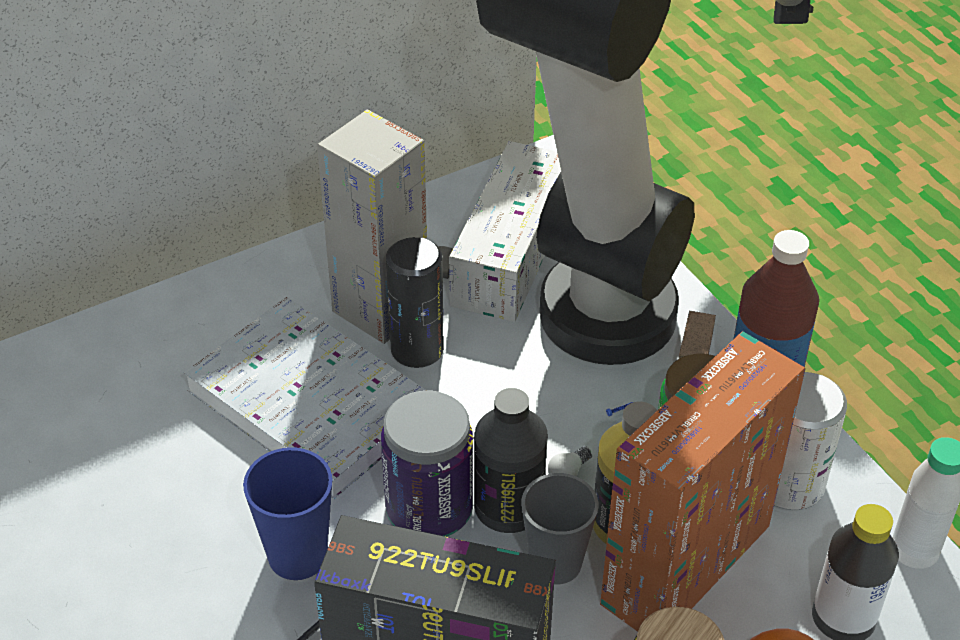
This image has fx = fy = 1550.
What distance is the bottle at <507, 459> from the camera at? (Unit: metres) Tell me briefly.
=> That's 1.32 m.
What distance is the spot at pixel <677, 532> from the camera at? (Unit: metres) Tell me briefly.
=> That's 1.20 m.
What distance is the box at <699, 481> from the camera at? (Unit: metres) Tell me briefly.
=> That's 1.18 m.
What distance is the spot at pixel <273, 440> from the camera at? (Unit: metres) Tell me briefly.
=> That's 1.44 m.
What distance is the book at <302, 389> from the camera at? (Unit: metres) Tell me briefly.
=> That's 1.47 m.
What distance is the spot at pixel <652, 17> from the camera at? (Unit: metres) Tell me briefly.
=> That's 1.19 m.
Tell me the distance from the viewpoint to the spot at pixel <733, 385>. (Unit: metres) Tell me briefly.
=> Maybe 1.23 m.
